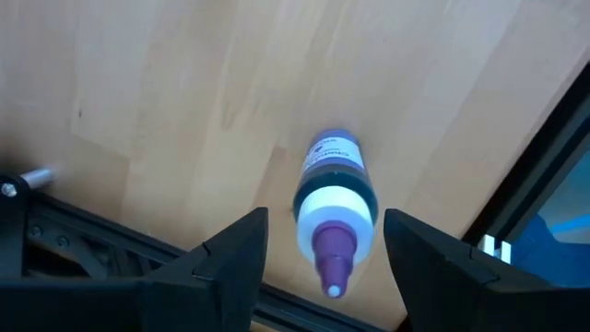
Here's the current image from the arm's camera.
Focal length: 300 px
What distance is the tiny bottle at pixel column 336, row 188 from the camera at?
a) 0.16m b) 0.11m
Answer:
b
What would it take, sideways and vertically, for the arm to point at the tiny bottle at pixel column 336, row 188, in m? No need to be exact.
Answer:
Right: 0.00m; up: 0.01m.
